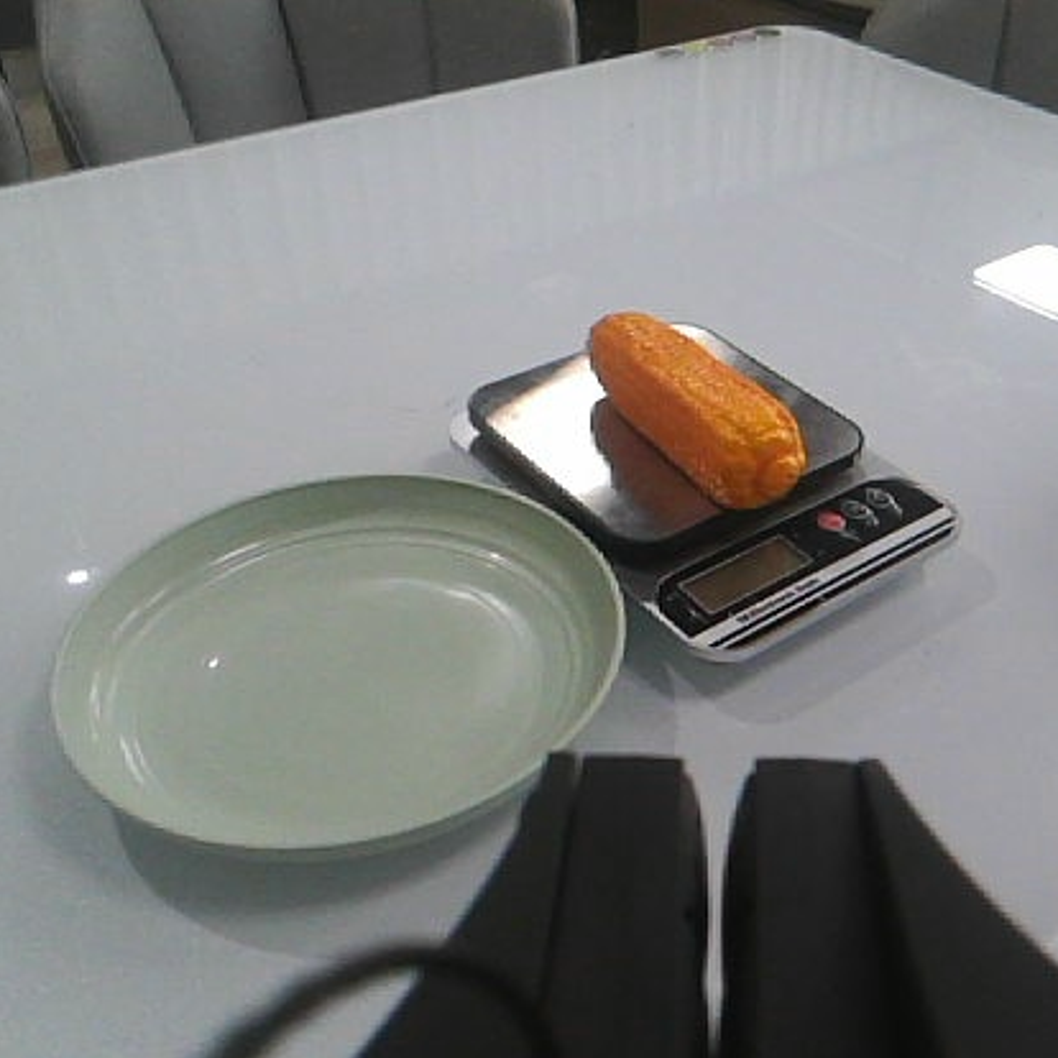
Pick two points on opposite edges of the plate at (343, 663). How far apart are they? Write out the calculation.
Real size ≈ 19.2 cm
Edge pixels: (53, 717), (622, 616)
Apparent size = √((622 − 53)² + (717 − 616)²) = 578 px
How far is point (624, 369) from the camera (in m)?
0.53
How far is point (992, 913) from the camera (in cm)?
8.5
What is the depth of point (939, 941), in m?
0.08
